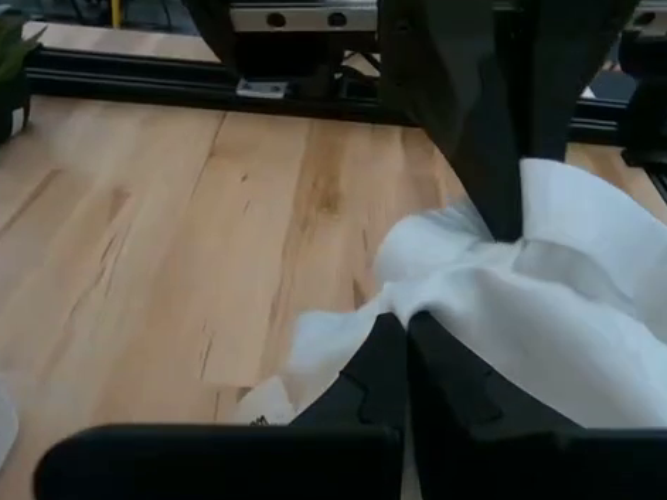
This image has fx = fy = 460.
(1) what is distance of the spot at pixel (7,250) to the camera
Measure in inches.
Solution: Around 14.2 inches
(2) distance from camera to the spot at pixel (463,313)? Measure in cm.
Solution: Around 10.5 centimetres
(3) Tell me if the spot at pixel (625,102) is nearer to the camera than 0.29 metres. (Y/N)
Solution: N
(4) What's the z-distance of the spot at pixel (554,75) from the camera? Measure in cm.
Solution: Around 12.2 centimetres
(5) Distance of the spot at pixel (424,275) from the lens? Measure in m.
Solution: Around 0.118 metres
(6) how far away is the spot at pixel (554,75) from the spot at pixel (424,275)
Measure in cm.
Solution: Around 6.6 centimetres
